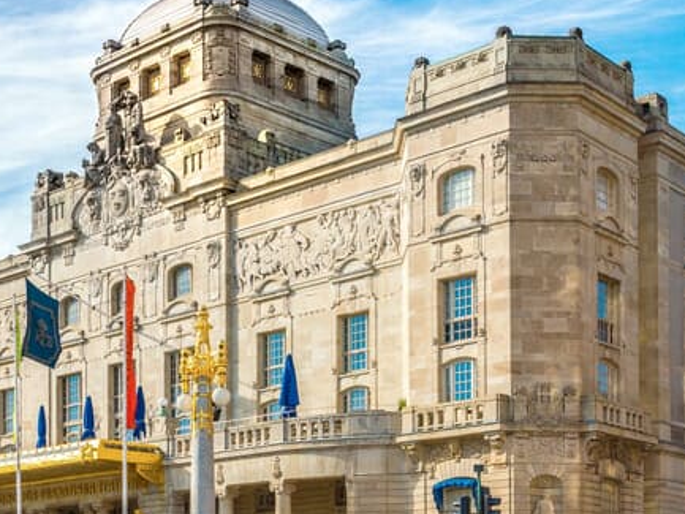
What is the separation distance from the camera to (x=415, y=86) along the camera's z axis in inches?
2271

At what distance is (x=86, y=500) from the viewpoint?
216 feet

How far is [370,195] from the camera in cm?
6061

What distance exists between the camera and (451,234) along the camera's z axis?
5562 centimetres

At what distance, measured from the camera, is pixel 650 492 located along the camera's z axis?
2202 inches

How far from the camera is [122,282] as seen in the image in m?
70.3

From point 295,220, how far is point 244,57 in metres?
12.6

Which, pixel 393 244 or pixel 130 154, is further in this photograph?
pixel 130 154

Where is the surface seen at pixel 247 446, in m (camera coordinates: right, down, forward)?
(-3.49, 6.99, 58.39)

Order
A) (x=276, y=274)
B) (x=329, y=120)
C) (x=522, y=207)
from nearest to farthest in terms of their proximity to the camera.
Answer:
1. (x=522, y=207)
2. (x=276, y=274)
3. (x=329, y=120)

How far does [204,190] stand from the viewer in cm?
6664

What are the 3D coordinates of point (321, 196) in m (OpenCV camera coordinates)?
(-0.81, -2.37, 62.75)

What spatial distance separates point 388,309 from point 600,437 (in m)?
10.2

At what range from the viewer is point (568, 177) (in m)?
54.2

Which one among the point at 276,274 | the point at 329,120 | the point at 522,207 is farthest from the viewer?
the point at 329,120

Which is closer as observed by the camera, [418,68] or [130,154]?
[418,68]

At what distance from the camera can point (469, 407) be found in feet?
175

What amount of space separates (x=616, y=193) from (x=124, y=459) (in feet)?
65.3

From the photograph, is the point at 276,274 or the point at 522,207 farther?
the point at 276,274

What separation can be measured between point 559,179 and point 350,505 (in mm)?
13304

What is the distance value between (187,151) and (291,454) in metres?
17.2

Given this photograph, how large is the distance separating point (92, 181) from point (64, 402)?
10.3m

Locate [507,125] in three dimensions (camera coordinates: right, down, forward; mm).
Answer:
(5562, -4442, 54306)
